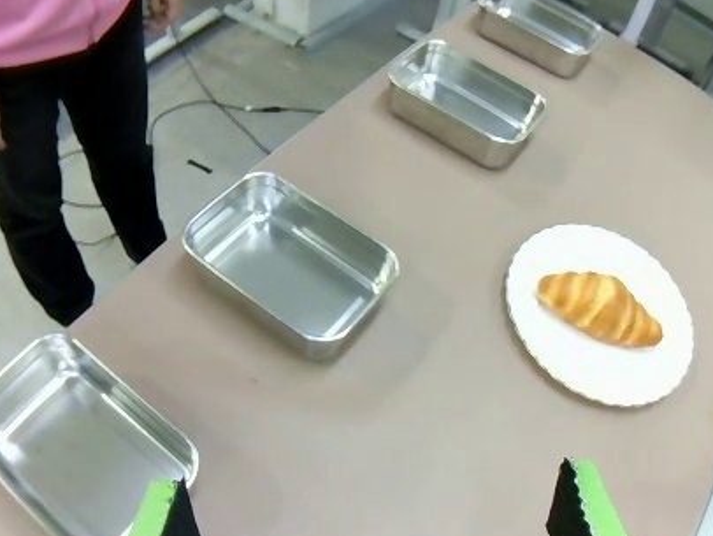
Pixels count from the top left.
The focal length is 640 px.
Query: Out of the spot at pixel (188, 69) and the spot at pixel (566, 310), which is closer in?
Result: spot at pixel (566, 310)
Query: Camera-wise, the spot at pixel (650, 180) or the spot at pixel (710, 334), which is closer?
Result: spot at pixel (710, 334)
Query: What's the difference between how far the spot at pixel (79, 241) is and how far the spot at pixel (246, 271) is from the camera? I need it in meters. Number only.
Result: 1.085
